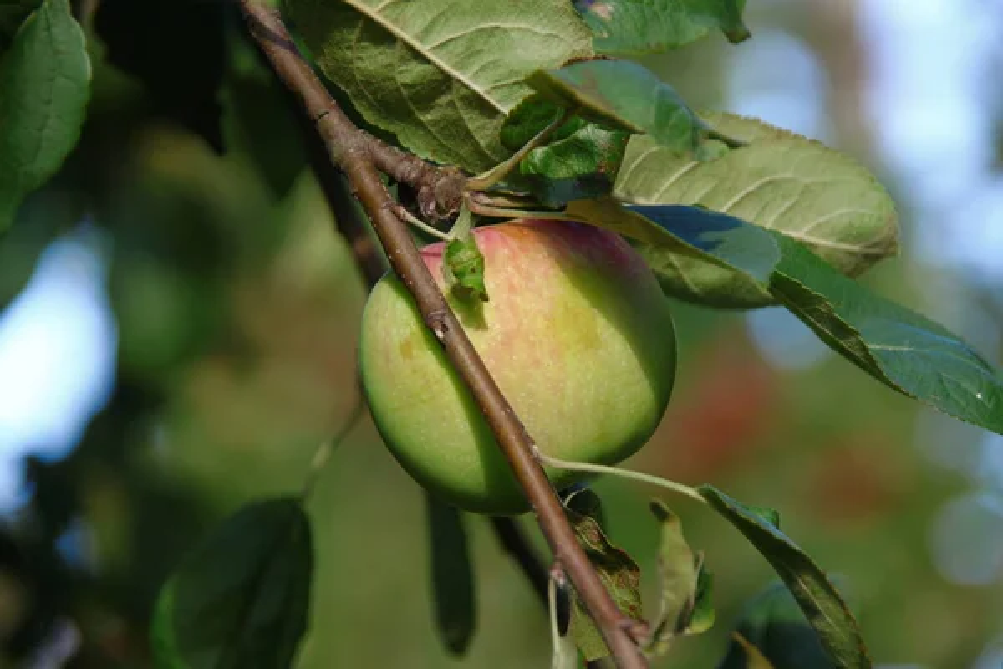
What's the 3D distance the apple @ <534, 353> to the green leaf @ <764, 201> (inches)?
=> 3.2 in
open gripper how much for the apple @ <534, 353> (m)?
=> 0.067 m
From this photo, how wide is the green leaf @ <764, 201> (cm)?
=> 4.2 cm
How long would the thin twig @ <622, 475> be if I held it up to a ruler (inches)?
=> 1.4 in
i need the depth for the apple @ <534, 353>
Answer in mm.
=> 364 mm
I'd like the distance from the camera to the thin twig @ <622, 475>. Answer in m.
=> 0.349 m
